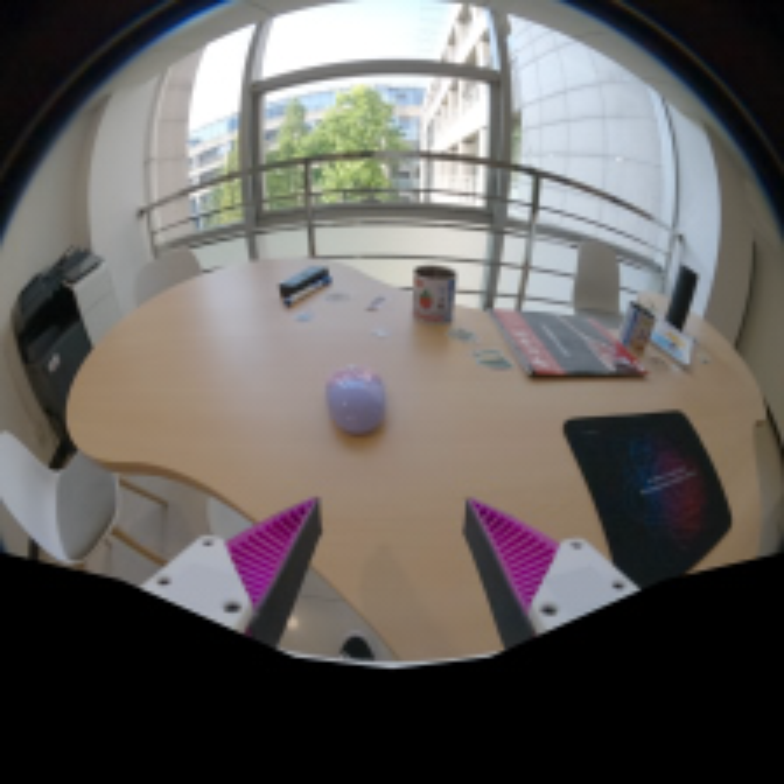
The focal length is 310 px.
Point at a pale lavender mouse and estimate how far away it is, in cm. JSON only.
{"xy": [358, 400], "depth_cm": 31.2}
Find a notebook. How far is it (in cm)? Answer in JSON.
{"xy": [554, 341], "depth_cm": 47.0}
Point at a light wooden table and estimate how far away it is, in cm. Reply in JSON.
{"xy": [246, 404], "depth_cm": 35.2}
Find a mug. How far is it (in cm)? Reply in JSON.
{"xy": [435, 292], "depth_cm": 47.0}
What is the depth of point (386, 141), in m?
1.277
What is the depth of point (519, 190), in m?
1.376
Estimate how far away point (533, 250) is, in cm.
159.9
